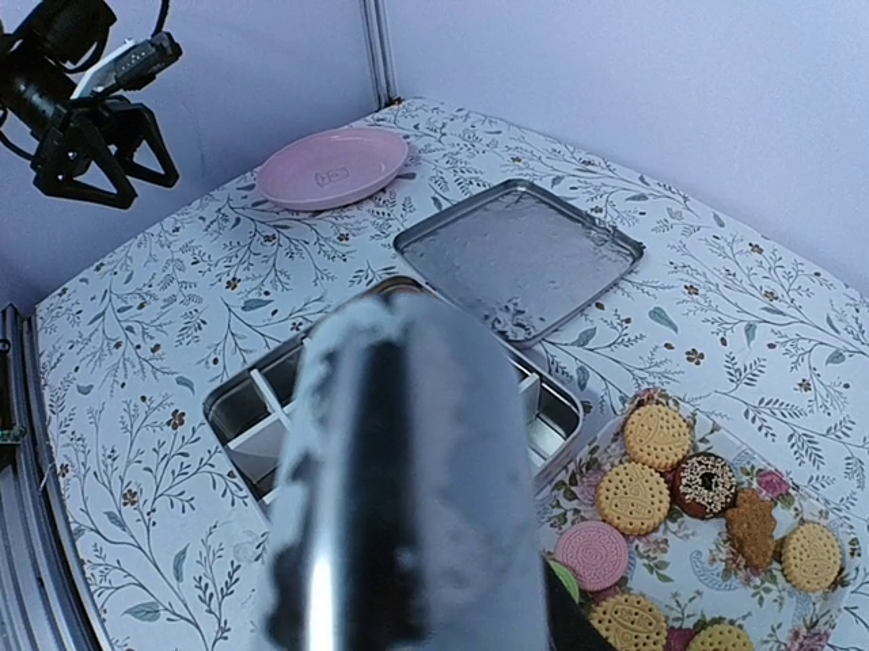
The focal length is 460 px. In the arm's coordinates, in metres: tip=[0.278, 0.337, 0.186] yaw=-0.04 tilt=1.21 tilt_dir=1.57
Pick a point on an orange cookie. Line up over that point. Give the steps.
Orange cookie: at (632, 501)
Where the gripper would land: (472, 632)
Offset right in the image ≈ 0.101 m
Offset up in the image ≈ 0.068 m
Image right, in the arm's axes = (cos(yaw), sin(yaw)) = (cos(-0.04), sin(-0.04)) = (0.999, -0.040)
Image up, in the arm's axes = (-sin(yaw), cos(yaw)) = (0.040, 0.999)
Move = offset right * image right + offset up * image up = 0.101 * (0.999, -0.040) + 0.068 * (0.040, 0.999) = (0.104, 0.064) m
New position = tip + move = (0.278, 0.337) + (0.104, 0.064) = (0.382, 0.401) m
Distance to move = sqrt(0.104^2 + 0.064^2) = 0.122 m
Lined up to begin with (within 0.02 m)? 0.122 >= 0.02, so no
